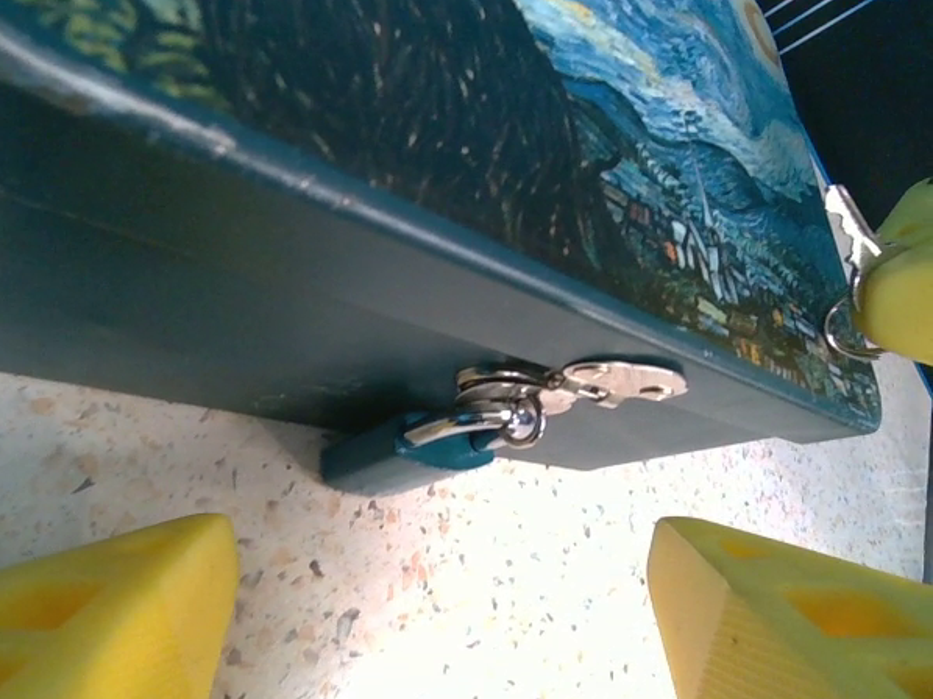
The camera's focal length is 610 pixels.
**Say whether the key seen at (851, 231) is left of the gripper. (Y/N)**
N

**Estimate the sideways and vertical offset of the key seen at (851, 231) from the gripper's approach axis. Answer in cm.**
right 7.7 cm / up 3.7 cm

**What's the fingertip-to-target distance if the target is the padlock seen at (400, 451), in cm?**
1.8 cm

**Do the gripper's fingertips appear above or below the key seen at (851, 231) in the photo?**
below

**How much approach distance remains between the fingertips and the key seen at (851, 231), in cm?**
4.3 cm

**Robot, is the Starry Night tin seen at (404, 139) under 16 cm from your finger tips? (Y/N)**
Y

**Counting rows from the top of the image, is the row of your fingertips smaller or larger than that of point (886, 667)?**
smaller

